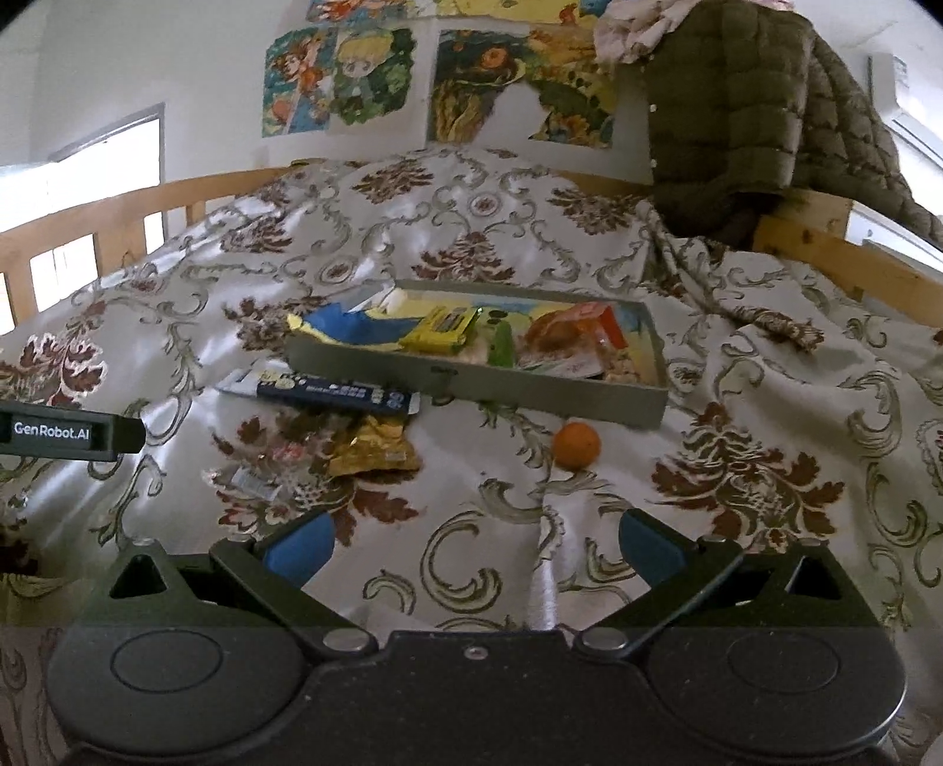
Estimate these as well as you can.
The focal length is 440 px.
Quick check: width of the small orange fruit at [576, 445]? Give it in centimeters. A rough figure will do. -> 4 centimeters
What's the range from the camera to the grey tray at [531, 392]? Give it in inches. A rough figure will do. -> 14 inches
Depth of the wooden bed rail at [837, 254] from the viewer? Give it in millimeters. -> 437 millimeters
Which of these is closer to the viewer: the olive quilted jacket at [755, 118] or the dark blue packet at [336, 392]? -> the dark blue packet
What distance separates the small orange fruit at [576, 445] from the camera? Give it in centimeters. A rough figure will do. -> 31 centimeters
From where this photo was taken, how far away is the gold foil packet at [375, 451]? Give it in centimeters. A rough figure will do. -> 31 centimeters
